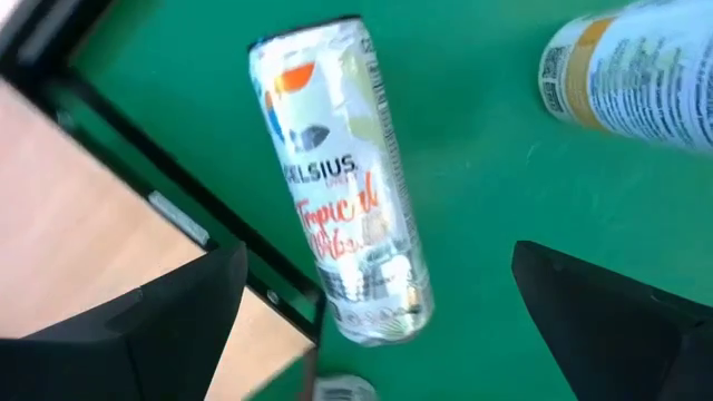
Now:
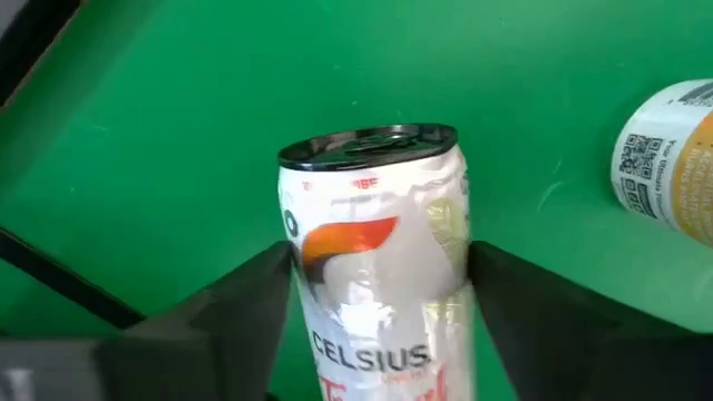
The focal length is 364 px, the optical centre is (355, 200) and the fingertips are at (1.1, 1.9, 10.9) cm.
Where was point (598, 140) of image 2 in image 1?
[530, 56]
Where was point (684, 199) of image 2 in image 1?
[571, 85]
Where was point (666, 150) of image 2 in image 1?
[565, 53]
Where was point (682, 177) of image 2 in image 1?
[571, 69]
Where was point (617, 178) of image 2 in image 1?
[541, 84]
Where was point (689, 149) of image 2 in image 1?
[576, 48]
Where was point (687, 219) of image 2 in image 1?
[573, 101]
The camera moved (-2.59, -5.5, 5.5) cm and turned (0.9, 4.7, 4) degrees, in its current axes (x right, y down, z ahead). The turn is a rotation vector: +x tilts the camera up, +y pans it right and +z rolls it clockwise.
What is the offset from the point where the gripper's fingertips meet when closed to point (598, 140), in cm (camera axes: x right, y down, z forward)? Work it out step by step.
Match in image 1: (530, 56)
Lens distortion: small
With the camera's turn undone = (530, 56) rotated by (-0.9, -4.7, -4) degrees = (484, 57)
Disparity in x = 484 - 598 = -114 px
Pixels from centre = 484 - 355 = 129 px
Depth = (focal length · move right - pixels from centre · move ahead) / disparity = (364 · (-2.59) - 129 · 5.5) / (-114) = (-942.76 - 709.5) / (-114) = -1652.26 / (-114) = 14.5 cm
Right of the camera = (x - centre x) · depth / focal length = (598 - 355) · 14.5 / 364 = 9.7 cm
Down from the camera = (y - centre y) · depth / focal length = (140 - 200) · 14.5 / 364 = -2.4 cm
Offset = (right, down, depth) - fingertips = (9.7, -2.4, 14.5) - (1.1, 1.9, 10.9) = (8.6, -4.3, 3.6) cm
Is that point where the fingertips would close? no
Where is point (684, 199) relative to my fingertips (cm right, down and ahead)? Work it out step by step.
Match in image 1: (571, 85)
Lens distortion: small
With the camera's turn undone = (571, 85) rotated by (-0.9, -4.7, -4) degrees = (524, 83)
Disparity in x = 524 - 684 = -160 px
Pixels from centre = 524 - 355 = 169 px
Depth = (focal length · move right - pixels from centre · move ahead) / disparity = (364 · (-2.59) - 169 · 5.5) / (-160) = (-942.76 - 929.5) / (-160) = -1872.26 / (-160) = 11.7 cm
Right of the camera ≈ 10.8 cm
Down from the camera ≈ 0.0 cm
Offset = (right, down, depth) - fingertips = (10.8, 0.0, 11.7) - (1.1, 1.9, 10.9) = (9.7, -1.9, 0.8) cm
Is that point where the fingertips would close? no
